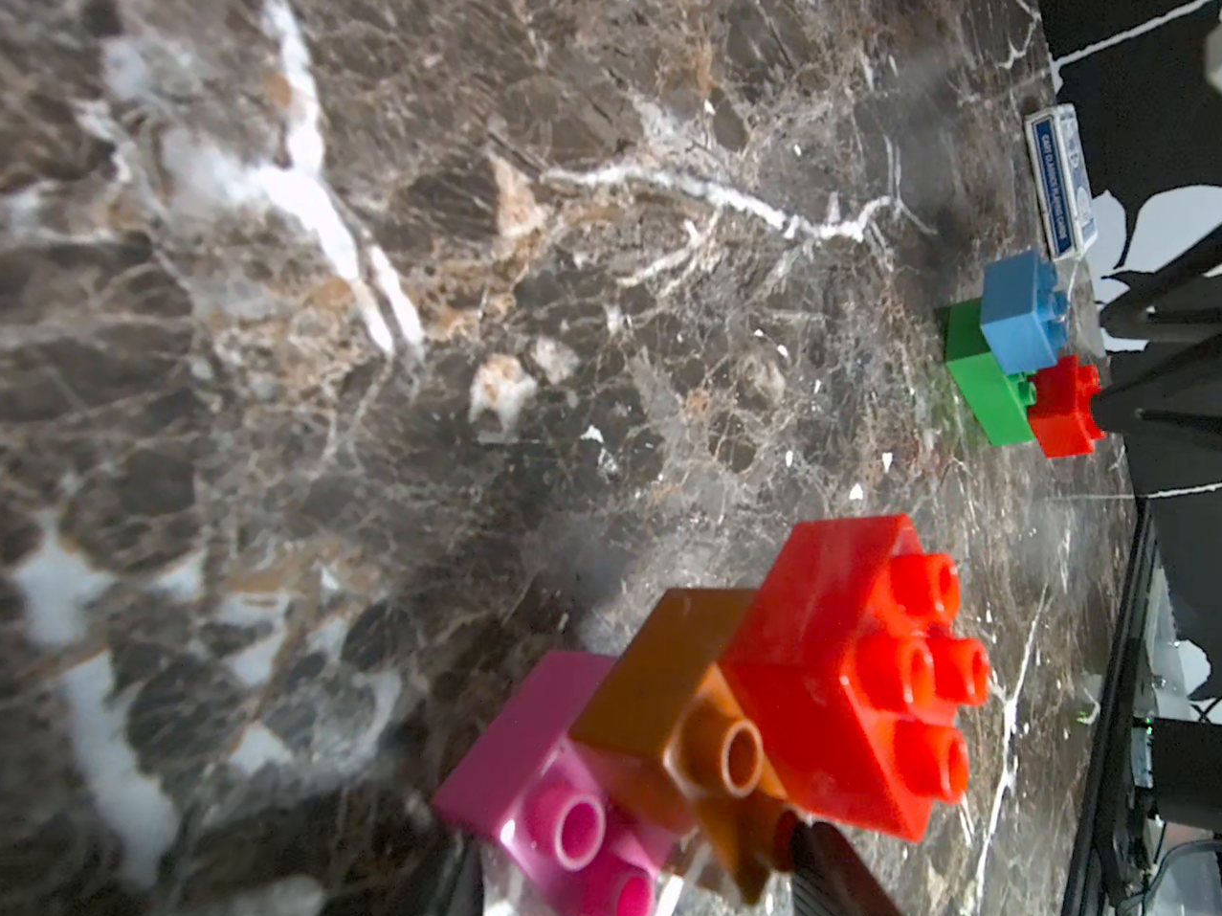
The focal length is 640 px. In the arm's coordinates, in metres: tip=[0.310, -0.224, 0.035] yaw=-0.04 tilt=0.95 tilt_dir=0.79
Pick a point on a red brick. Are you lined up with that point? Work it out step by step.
Red brick: at (847, 668)
Going straight down, the gripper lands at: (626, 852)
Offset right in the picture ≈ 0.012 m
Offset up in the picture ≈ 0.025 m
Picture right, in the arm's axes = (cos(yaw), sin(yaw)) = (cos(-0.04), sin(-0.04)) = (0.999, -0.040)
Picture up, in the arm's axes = (-sin(yaw), cos(yaw)) = (0.040, 0.999)
Move = offset right × picture right + offset up × picture up = 0.012 × (0.999, -0.040) + 0.025 × (0.040, 0.999) = (0.013, 0.024) m
New position = tip + move = (0.310, -0.224) + (0.013, 0.024) = (0.323, -0.200) m
Distance to move = √(0.013² + 0.024²) = 0.027 m
Lined up (within 0.02 m)? 0.027 ≥ 0.02, so no
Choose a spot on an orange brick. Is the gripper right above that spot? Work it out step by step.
Orange brick: at (648, 707)
Going straight down, the gripper lands at: (626, 852)
Offset right in the picture ≈ -0.003 m
Offset up in the picture ≈ 0.021 m
Picture right, in the arm's axes = (cos(yaw), sin(yaw)) = (cos(-0.04), sin(-0.04)) = (0.999, -0.040)
Picture up, in the arm's axes = (-sin(yaw), cos(yaw)) = (0.040, 0.999)
Move = offset right × picture right + offset up × picture up = -0.003 × (0.999, -0.040) + 0.021 × (0.040, 0.999) = (-0.002, 0.021) m
New position = tip + move = (0.310, -0.224) + (-0.002, 0.021) = (0.308, -0.203) m
Distance to move = √((-0.002)² + 0.021²) = 0.021 m
Lined up (within 0.02 m)? 0.021 ≥ 0.02, so no
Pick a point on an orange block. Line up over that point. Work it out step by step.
Orange block: at (725, 755)
Going straight down, the gripper lands at: (626, 852)
Offset right in the picture ≈ 0.000 m
Offset up in the picture ≈ 0.016 m
Picture right, in the arm's axes = (cos(yaw), sin(yaw)) = (cos(-0.04), sin(-0.04)) = (0.999, -0.040)
Picture up, in the arm's axes = (-sin(yaw), cos(yaw)) = (0.040, 0.999)
Move = offset right × picture right + offset up × picture up = 0.000 × (0.999, -0.040) + 0.016 × (0.040, 0.999) = (0.001, 0.016) m
New position = tip + move = (0.310, -0.224) + (0.001, 0.016) = (0.311, -0.208) m
Distance to move = √(0.001² + 0.016²) = 0.016 m
Lined up to begin with (within 0.02 m)? 0.016 < 0.02, so yes
